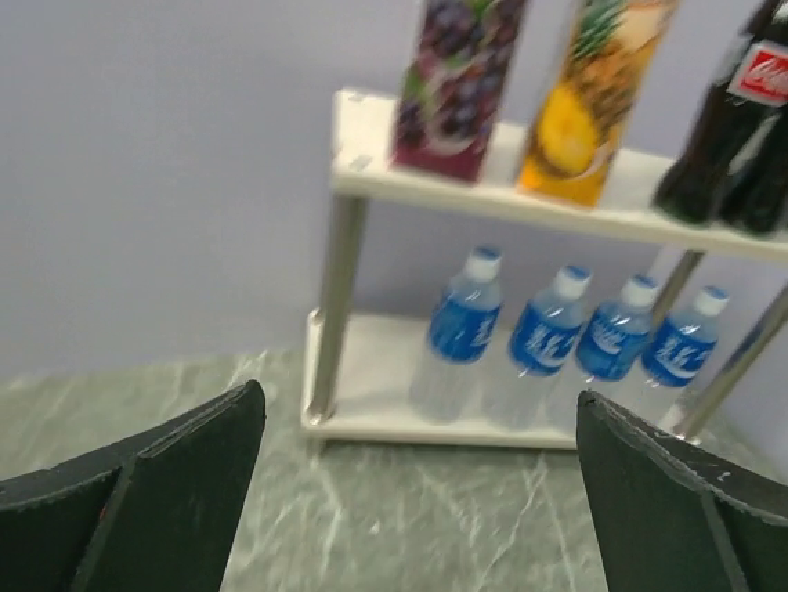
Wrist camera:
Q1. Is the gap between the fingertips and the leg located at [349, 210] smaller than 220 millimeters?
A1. no

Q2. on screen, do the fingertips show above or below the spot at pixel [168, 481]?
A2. The fingertips appear above the spot at pixel [168, 481] in the photo.

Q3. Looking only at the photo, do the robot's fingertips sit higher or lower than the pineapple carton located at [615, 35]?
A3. In the photo, the robot's fingertips appear lower than the pineapple carton located at [615, 35].

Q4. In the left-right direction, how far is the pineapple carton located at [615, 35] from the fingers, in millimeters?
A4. For the fingers to line up with the pineapple carton located at [615, 35], the hand should shift 121 millimeters to the right.

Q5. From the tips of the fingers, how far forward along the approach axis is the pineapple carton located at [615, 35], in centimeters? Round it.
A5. The pineapple carton located at [615, 35] lies ahead of the gripper tips, along the gripper axis, by 31 centimeters.

